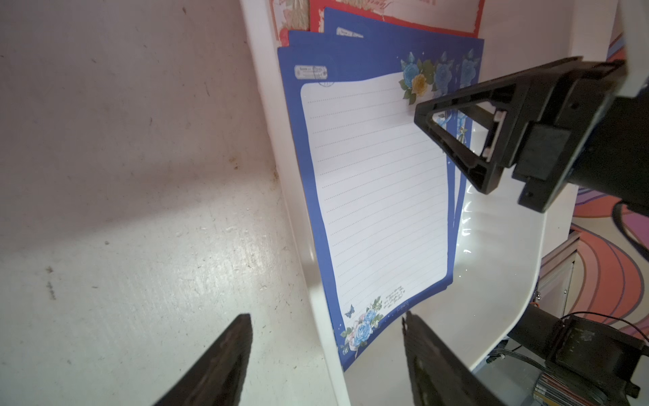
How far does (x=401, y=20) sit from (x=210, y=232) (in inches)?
8.06

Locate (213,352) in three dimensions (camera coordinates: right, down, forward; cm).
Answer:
(-3.5, 4.5, 7.1)

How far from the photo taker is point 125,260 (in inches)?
5.13

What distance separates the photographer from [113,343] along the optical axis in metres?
0.136

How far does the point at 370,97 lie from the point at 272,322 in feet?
0.612

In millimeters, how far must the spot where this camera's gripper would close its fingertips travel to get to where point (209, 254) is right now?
97

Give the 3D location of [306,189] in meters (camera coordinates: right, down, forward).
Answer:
(-0.015, -0.007, 0.171)

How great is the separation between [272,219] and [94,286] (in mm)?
104

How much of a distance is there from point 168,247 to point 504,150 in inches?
8.41

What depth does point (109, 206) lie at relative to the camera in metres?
0.122

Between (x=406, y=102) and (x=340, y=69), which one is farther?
(x=406, y=102)

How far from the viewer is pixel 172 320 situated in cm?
14.9

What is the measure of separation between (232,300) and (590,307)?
79.3cm

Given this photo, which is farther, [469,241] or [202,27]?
[469,241]

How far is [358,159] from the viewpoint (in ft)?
0.610

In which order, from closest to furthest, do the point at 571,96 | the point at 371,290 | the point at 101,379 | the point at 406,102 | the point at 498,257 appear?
the point at 571,96 → the point at 101,379 → the point at 406,102 → the point at 371,290 → the point at 498,257

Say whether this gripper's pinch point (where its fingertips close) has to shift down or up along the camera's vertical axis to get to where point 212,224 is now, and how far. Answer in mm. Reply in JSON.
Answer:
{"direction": "up", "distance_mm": 35}

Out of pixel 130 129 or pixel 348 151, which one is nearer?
pixel 130 129

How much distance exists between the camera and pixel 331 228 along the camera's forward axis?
18.8cm

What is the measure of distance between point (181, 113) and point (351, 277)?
0.173 meters

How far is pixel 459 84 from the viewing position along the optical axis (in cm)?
22.0

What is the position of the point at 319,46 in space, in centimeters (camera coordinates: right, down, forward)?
(-0.4, -9.7, 15.3)

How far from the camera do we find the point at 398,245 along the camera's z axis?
8.96 inches

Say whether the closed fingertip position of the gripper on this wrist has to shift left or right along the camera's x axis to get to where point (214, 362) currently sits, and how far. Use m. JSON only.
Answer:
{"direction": "left", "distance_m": 0.033}

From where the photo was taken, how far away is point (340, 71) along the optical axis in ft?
0.534

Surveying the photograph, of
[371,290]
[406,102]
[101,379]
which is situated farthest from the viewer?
[371,290]

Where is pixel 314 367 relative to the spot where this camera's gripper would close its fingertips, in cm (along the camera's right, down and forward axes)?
(-1.1, 10.0, 12.1)
